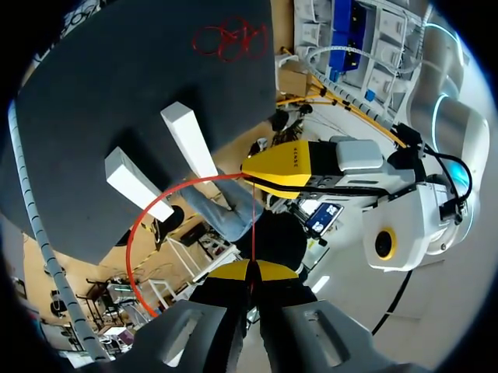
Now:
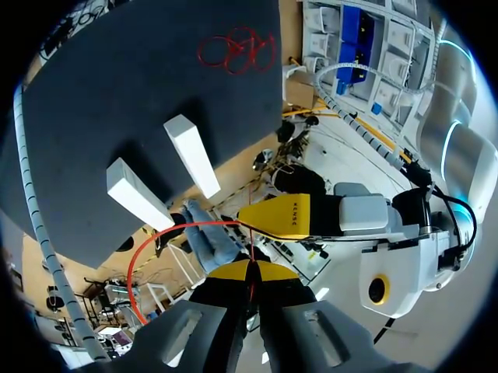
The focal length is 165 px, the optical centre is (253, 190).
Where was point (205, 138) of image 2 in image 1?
[202, 123]
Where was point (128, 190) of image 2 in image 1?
[127, 177]
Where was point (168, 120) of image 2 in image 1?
[165, 108]
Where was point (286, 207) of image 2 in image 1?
[287, 153]
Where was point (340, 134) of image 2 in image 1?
[334, 122]
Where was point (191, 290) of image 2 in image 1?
[193, 285]
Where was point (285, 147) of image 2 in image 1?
[280, 136]
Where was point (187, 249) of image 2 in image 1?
[187, 243]
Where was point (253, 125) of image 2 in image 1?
[247, 111]
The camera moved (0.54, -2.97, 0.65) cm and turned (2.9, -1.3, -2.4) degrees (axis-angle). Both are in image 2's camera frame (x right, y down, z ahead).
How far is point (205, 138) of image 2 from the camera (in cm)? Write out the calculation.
Match in image 1: (202, 123)
Lens distortion: too large to triangulate
Depth by eye ≈ 53.4 cm
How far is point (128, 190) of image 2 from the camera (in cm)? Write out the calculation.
Match in image 1: (127, 177)
Lens distortion: too large to triangulate
Depth by eye ≈ 32.0 cm
